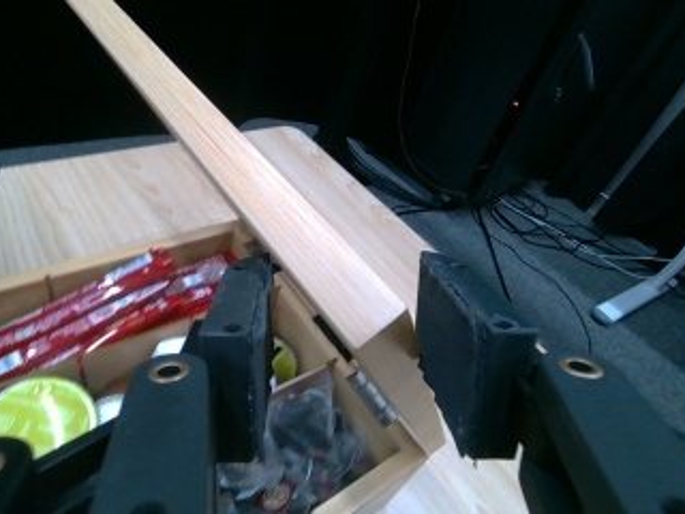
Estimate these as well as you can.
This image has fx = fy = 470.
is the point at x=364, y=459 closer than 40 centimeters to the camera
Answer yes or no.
Yes
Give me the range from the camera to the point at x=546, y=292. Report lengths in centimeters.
Roughly 163.3 centimeters
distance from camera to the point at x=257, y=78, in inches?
Roughly 58.1 inches
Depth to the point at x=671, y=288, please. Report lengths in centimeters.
Roughly 182.5 centimeters
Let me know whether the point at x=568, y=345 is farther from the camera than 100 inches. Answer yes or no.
No
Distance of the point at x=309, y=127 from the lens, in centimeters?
Roughly 173.5 centimeters
